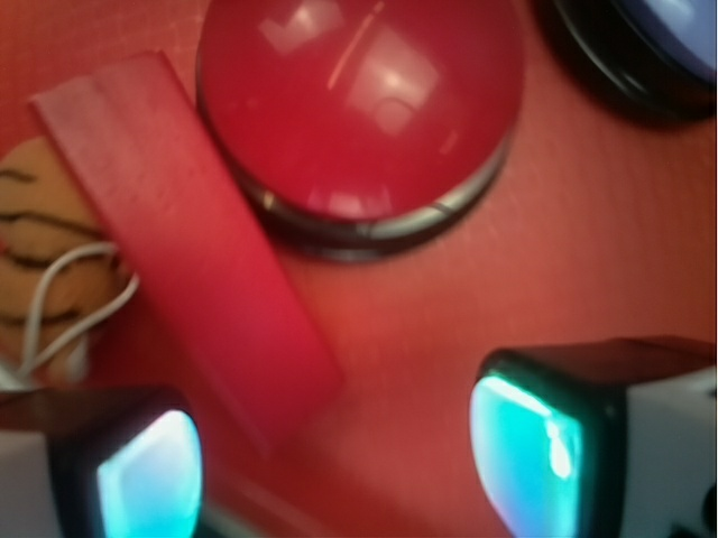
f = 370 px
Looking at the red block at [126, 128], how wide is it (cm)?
2.7 centimeters.
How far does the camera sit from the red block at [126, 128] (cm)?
7.3 centimeters.
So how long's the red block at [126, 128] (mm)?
91 millimeters.
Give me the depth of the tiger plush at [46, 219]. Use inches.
3.1 inches.
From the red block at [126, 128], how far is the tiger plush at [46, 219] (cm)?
2.8 centimeters.
